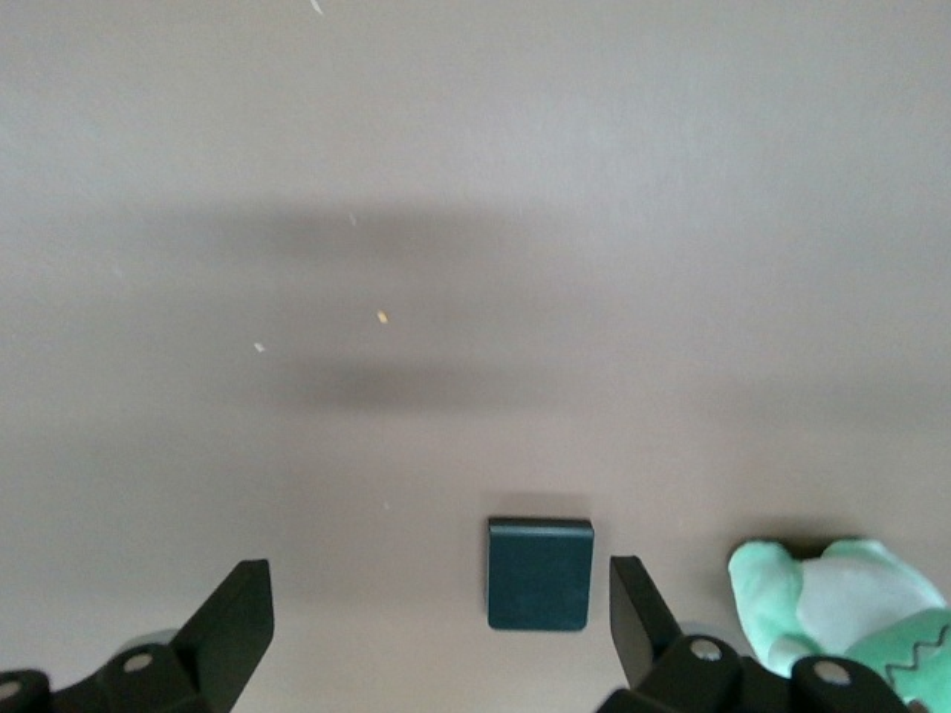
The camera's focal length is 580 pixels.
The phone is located 25 cm from the end effector's fingertips.
